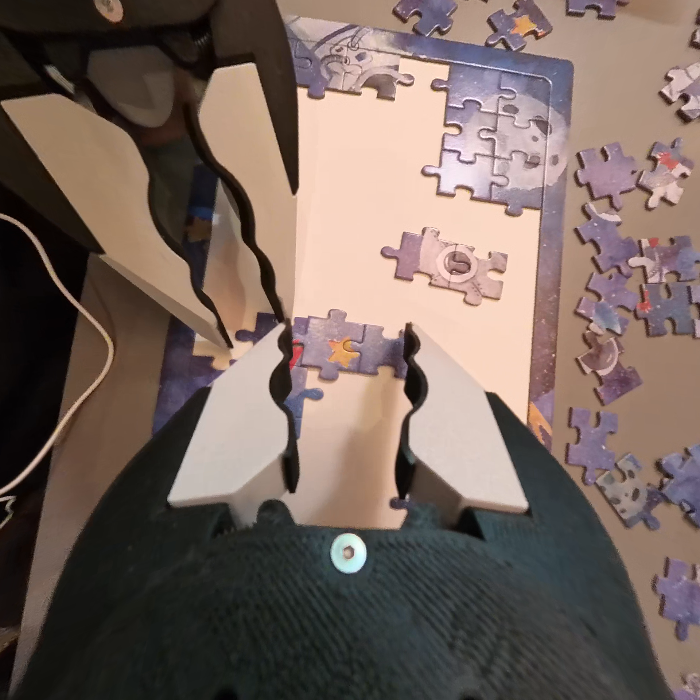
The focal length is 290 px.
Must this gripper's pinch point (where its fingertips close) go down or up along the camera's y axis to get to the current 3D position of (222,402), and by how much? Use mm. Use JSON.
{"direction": "down", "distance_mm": 30}

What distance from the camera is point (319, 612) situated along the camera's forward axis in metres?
0.043

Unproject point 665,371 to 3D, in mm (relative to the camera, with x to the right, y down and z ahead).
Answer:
(186, 13, 173)

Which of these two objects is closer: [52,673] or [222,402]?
[52,673]

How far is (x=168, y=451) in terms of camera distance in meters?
0.071

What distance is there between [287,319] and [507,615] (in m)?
0.129

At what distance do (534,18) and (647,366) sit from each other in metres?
0.224

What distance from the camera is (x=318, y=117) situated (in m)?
0.173

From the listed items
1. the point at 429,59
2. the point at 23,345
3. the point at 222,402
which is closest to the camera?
the point at 222,402

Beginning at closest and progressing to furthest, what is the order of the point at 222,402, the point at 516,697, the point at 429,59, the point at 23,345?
the point at 516,697
the point at 222,402
the point at 23,345
the point at 429,59

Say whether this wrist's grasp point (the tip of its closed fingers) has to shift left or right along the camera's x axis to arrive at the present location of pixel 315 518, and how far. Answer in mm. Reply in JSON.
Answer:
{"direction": "left", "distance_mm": 19}

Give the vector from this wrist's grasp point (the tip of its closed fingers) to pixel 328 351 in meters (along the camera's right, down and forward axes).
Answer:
(-0.012, 0.015, 0.010)

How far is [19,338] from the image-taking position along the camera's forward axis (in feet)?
0.506

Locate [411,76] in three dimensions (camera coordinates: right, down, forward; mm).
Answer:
(37, -164, 176)

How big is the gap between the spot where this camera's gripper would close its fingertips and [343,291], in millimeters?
24

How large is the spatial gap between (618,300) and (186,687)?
0.775ft

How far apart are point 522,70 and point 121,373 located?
294 mm

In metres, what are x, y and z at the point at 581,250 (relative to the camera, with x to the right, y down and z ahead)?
(0.139, -0.060, 0.176)

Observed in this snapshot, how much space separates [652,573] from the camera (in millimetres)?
164

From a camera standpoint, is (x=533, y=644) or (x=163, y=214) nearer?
(x=533, y=644)

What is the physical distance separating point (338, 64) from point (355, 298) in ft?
0.463

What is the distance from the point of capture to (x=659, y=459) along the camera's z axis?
169 mm

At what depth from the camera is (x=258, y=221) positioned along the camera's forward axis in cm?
11.9

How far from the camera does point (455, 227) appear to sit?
17.2cm

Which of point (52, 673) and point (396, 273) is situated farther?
point (396, 273)

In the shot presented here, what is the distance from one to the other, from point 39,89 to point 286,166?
68 millimetres

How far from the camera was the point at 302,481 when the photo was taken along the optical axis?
157 millimetres
